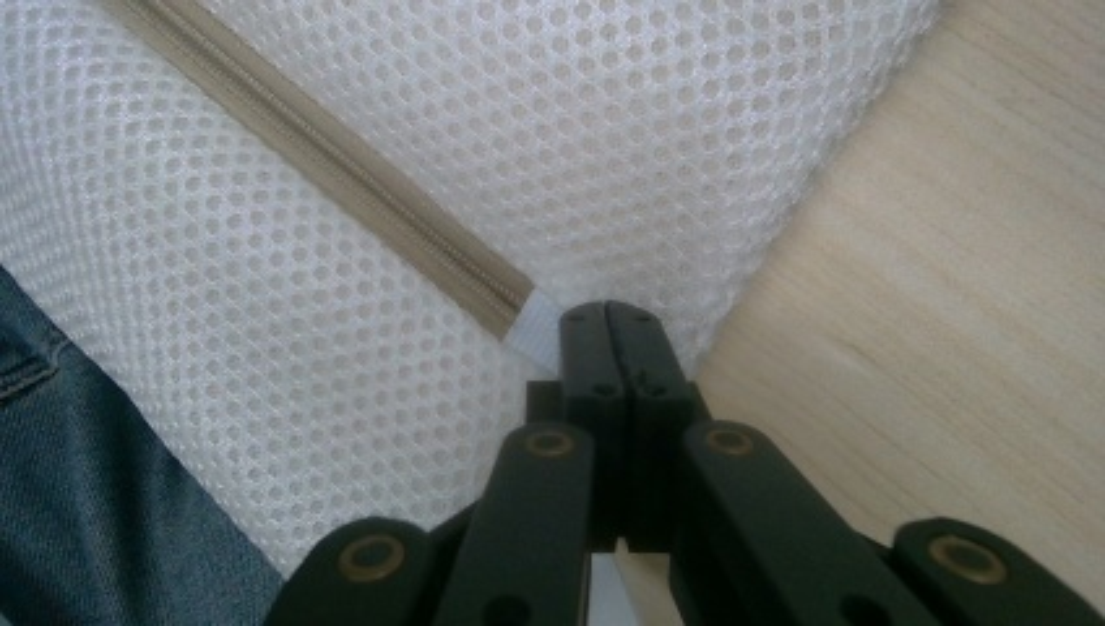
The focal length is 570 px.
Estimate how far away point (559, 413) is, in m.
0.077
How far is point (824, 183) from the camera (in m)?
0.105
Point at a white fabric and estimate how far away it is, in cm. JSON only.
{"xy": [616, 129], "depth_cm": 10.0}
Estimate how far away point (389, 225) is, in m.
0.110
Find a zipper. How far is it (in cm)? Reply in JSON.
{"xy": [178, 27], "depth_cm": 12.6}
